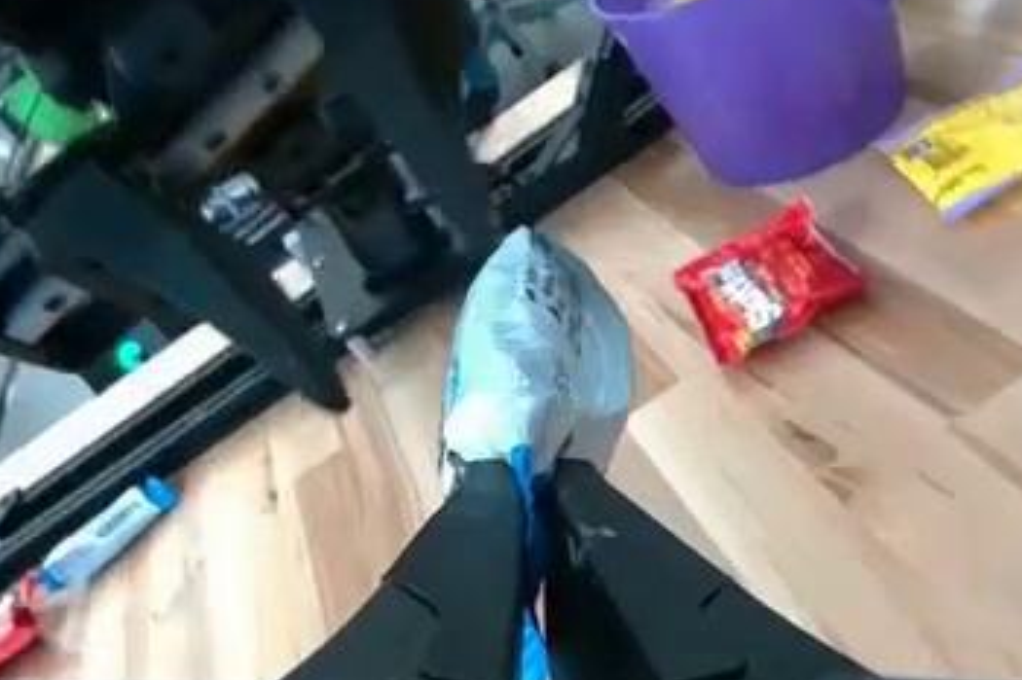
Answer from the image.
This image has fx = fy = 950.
[request] width check, the small red candy packet at (775,275) vs 1 inch: is it wider
Reply YES or NO.
[reply] YES
[request] How far away does the yellow candy packet at (1020,132) sit from the point where this was shot? Roughly is fine.
[reply] Estimated at 16 inches.
[request] Tell me how far into the scene the slim blue-and-white candy bar at (100,541) sits, measured from the camera. Roughly is fine.
[reply] I'd estimate 23 inches.
